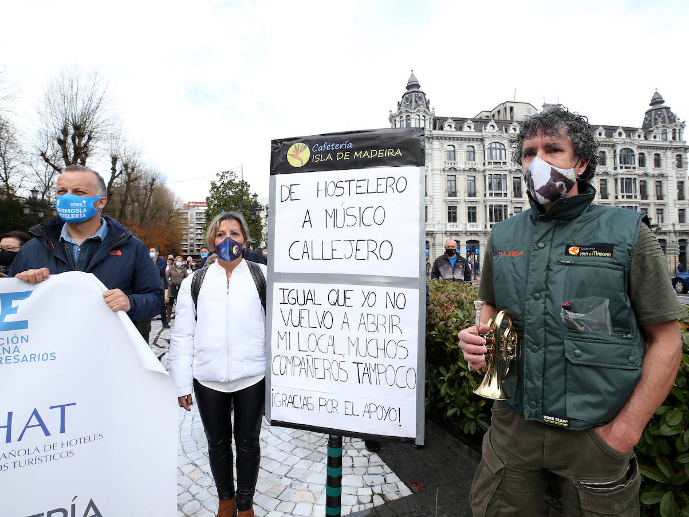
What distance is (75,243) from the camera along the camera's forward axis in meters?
2.29

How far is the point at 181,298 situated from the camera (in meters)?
2.51

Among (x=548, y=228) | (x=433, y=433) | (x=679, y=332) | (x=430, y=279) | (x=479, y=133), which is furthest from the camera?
(x=479, y=133)

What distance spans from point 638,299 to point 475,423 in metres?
2.07

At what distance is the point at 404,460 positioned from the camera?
335cm

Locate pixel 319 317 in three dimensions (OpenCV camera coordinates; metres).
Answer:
(-0.14, 0.34, 2.07)

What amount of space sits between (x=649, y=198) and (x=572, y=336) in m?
56.6

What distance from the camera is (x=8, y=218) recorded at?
22259 millimetres

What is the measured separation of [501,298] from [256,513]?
236cm

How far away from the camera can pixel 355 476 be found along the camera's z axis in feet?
10.2

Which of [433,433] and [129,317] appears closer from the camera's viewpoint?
[129,317]

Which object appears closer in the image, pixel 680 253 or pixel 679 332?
pixel 679 332

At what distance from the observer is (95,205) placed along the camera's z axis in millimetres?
2259

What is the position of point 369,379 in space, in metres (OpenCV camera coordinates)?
(0.13, 0.64, 1.95)

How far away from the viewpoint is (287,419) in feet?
6.97

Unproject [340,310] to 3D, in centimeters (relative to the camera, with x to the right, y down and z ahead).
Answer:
(-2, 29, 202)

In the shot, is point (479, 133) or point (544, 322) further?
point (479, 133)

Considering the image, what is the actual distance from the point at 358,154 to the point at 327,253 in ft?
1.87

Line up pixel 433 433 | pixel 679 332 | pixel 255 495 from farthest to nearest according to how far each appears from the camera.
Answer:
1. pixel 433 433
2. pixel 255 495
3. pixel 679 332

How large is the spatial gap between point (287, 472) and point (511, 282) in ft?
8.76

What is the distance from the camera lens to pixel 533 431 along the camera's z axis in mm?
1500

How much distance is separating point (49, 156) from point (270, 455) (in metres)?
27.2

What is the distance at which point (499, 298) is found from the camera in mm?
1684
